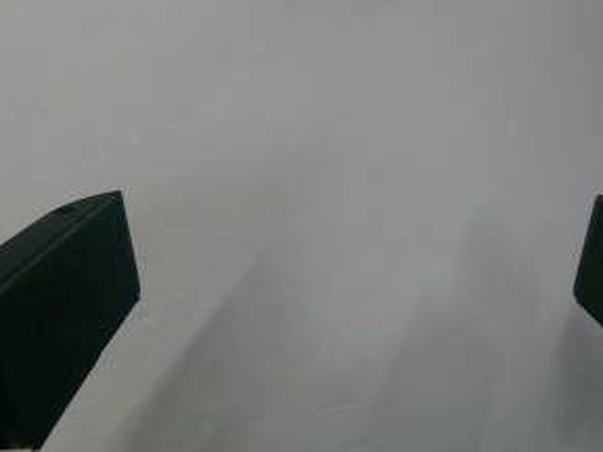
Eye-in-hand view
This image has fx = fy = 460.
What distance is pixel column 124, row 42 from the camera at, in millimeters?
188 mm
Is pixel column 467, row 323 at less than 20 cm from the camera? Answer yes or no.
yes
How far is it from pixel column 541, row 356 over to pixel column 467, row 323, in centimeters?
1.9 cm
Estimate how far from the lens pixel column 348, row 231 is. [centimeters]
13.4 cm
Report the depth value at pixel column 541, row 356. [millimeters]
111 mm
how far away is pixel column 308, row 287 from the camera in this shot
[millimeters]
126 mm
